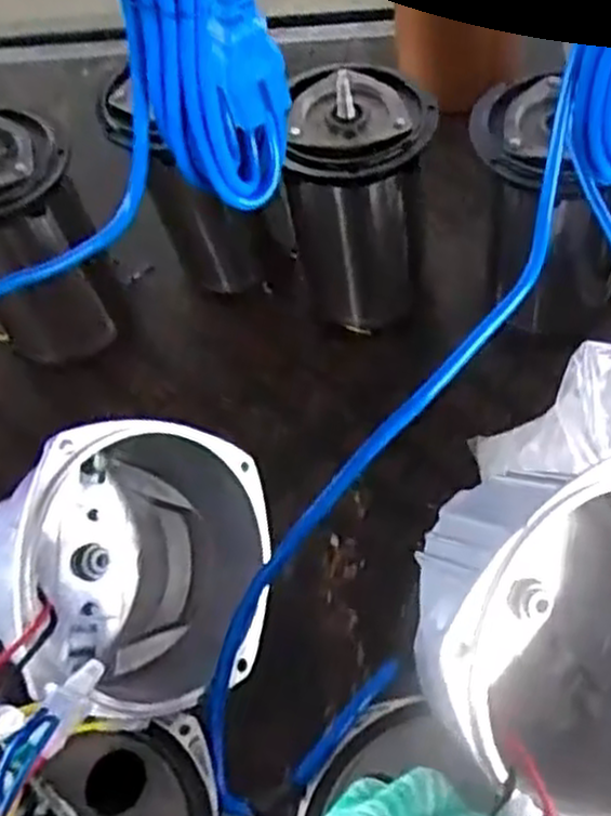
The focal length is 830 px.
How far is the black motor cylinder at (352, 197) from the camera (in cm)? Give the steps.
Edge pixels: (367, 65), (347, 330)
Physical span ≈ 24.2 cm
Span in the image = √((367 − 347)² + (330 − 65)²) = 266 px
Distance = focal length × physical span / span in the image = 830 × 24.2 / 266 = 75.5 cm
